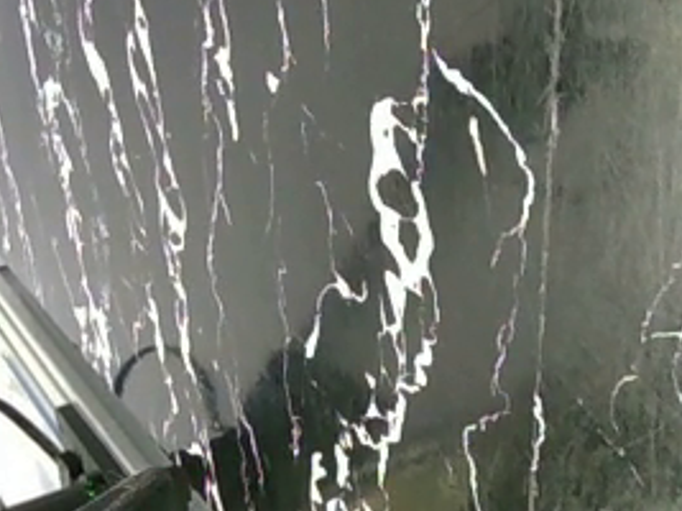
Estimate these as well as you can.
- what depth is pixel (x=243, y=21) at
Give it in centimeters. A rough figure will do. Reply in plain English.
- From where the picture was taken, pixel (x=243, y=21) is about 28 cm away.
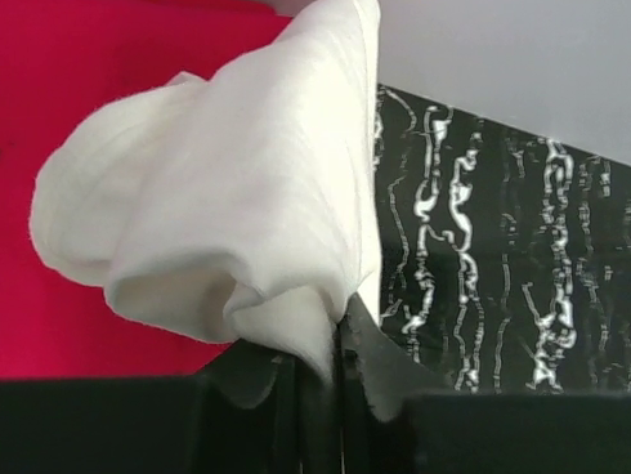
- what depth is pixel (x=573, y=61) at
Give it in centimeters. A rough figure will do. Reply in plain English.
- From where the picture was taken, pixel (x=573, y=61) is about 36 cm away.
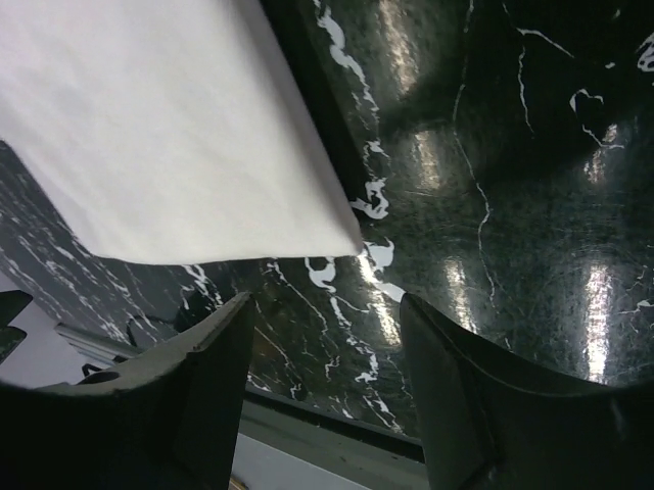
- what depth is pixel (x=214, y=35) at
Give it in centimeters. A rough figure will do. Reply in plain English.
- From where the picture was taken, pixel (x=214, y=35) is about 14 cm away.
